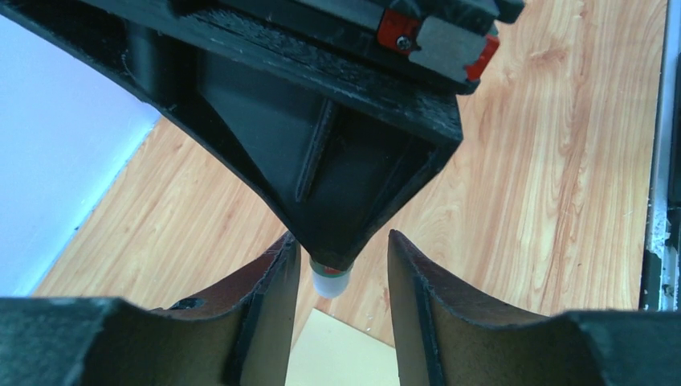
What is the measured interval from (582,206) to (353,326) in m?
0.257

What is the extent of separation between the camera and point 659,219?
0.314 m

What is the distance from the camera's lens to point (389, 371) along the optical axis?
32.0 cm

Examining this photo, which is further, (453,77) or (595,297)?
(595,297)

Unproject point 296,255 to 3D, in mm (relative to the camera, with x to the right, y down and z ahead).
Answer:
(-19, 22, 130)

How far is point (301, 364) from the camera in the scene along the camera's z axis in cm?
34.7

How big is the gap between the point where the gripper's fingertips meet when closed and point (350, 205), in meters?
0.052

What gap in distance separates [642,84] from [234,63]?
479mm

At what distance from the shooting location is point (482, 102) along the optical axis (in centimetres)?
43.4

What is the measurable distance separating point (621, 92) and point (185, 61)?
0.471 metres

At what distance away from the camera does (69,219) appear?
56.1 centimetres

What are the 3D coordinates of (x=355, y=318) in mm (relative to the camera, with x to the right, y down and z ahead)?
(9, 125, 354)

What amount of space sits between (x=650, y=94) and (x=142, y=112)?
2.450 feet

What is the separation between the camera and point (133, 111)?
2.012ft

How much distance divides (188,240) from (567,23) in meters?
0.583

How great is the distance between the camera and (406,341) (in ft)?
0.333

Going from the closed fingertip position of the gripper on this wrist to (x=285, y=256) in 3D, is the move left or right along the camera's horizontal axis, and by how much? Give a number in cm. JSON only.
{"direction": "left", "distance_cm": 1.8}

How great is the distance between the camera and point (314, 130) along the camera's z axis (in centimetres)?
8.3

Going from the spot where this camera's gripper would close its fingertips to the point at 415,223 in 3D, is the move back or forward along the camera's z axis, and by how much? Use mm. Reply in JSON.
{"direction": "forward", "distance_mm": 234}

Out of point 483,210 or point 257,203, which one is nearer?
point 483,210

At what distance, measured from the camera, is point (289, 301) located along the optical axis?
0.382ft

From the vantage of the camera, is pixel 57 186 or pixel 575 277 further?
pixel 57 186

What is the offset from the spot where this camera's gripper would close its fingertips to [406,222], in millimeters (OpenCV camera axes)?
(68, 11, 238)

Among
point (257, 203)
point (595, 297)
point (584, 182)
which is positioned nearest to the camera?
point (595, 297)

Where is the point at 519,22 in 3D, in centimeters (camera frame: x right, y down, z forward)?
(24.1, -24.1, 47.9)

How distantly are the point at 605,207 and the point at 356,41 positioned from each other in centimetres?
36.9

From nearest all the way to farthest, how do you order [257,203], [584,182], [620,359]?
[620,359] < [584,182] < [257,203]
